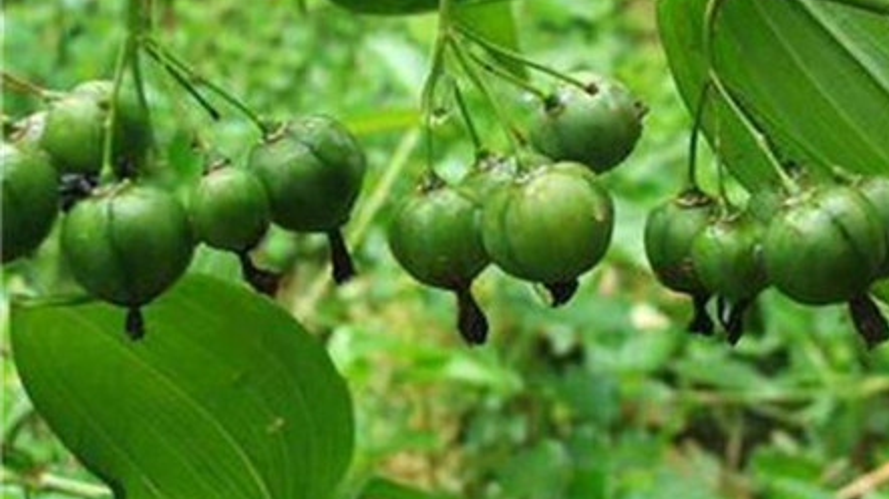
[request] From the camera, how far is the berry cluster @ (793, 250)?
[reply] Approx. 22.9 centimetres
[request] From the camera, how far is the green berry @ (312, 180)?
[reply] Approx. 24.5 centimetres
[request] From the camera, how far is the round green fruit @ (443, 248)?
[reply] Approx. 23.7 centimetres
[request] From the camera, how far is pixel (542, 182)?
[reply] Approx. 23.2 centimetres
[request] From the camera, how far is pixel (25, 149)?
[reply] Approx. 24.5 centimetres
[request] From the camera, how far is pixel (330, 168)?
[reply] Approx. 24.6 centimetres
[request] What's the depth of pixel (324, 155) in this frame?
[reply] Approx. 24.6 centimetres
